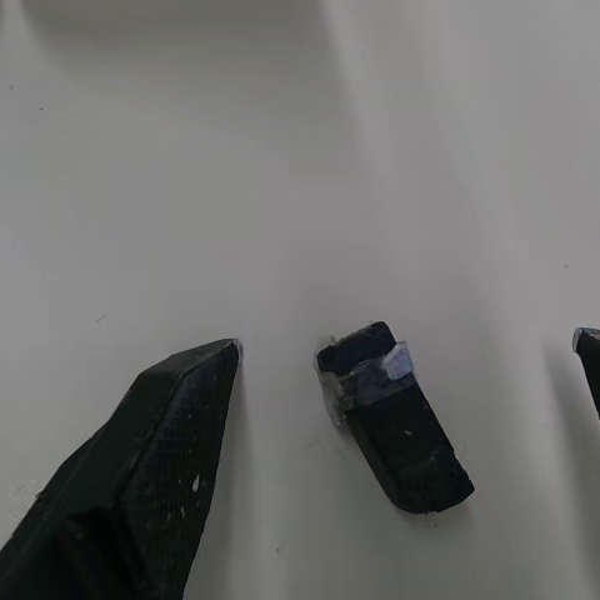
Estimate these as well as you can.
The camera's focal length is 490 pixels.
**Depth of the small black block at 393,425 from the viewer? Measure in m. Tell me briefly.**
The distance from the camera to the small black block at 393,425 is 0.096 m.

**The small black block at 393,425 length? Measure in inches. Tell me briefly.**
Measured along its longest side, the small black block at 393,425 is about 1.5 in.

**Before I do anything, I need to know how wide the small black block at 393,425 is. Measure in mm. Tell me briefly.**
The breadth of the small black block at 393,425 is about 17 mm.

